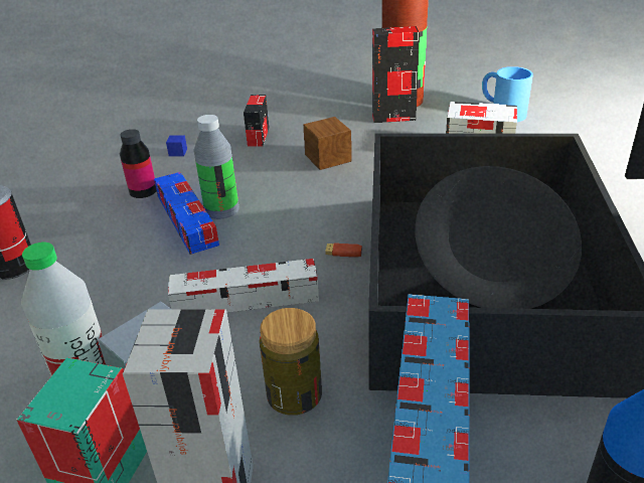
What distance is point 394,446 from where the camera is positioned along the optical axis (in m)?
0.503

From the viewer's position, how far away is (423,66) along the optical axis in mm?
1310

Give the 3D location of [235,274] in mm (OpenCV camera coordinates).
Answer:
(-112, 43, 857)

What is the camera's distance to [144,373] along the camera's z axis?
1.610 feet

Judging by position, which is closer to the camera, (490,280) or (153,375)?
(153,375)

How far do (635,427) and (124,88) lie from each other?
4.272 ft

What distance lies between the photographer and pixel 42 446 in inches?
23.31

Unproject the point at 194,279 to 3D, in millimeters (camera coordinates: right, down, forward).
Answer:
(-164, 49, 852)

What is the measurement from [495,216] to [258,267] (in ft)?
1.031

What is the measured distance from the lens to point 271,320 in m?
0.685

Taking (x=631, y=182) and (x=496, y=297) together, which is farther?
(x=631, y=182)

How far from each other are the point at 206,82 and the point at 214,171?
58.1cm

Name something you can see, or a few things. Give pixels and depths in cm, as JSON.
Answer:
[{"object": "box", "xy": [84, 426], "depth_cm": 57.1}, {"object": "block", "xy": [176, 145], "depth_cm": 120.5}, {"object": "bottle", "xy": [58, 310], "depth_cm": 67.5}]

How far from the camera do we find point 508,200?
2.790 feet

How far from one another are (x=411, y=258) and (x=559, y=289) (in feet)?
0.733

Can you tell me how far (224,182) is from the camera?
3.309ft

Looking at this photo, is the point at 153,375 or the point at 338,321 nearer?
the point at 153,375

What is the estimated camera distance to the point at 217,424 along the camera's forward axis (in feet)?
1.709
